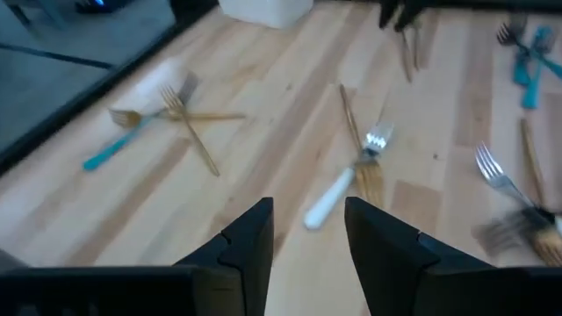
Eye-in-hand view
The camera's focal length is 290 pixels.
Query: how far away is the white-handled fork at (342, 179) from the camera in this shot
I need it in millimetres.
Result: 331 mm
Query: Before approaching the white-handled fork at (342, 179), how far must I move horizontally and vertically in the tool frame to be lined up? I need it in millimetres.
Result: 58 mm to the right, then 78 mm down
